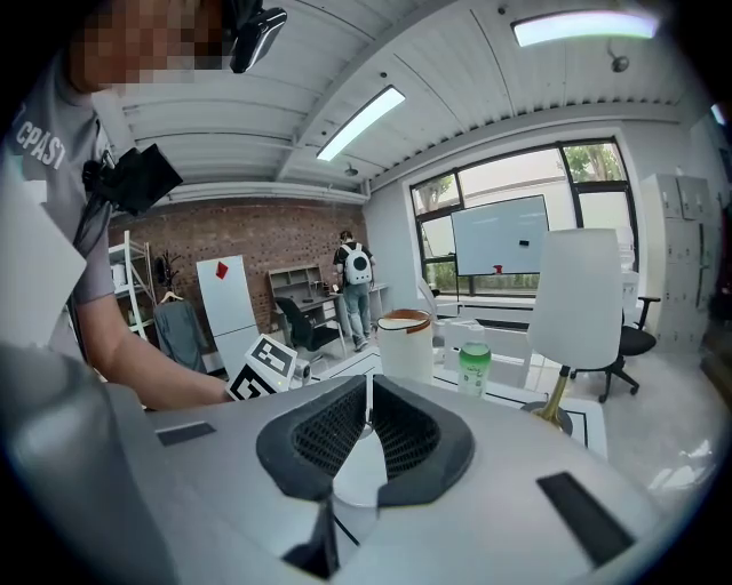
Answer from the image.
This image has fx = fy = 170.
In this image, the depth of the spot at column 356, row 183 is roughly 3.32 m.
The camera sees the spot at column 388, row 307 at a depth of 3.90 m.
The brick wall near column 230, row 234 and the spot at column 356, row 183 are 2.60 m apart.
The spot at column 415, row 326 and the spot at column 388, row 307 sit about 3.57 m from each other.
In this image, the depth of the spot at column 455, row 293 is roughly 2.99 m.
